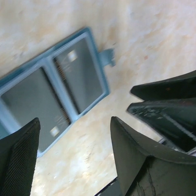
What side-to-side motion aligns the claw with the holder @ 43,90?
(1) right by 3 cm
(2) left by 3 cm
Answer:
2
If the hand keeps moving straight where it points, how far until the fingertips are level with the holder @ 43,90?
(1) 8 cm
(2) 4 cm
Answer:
2
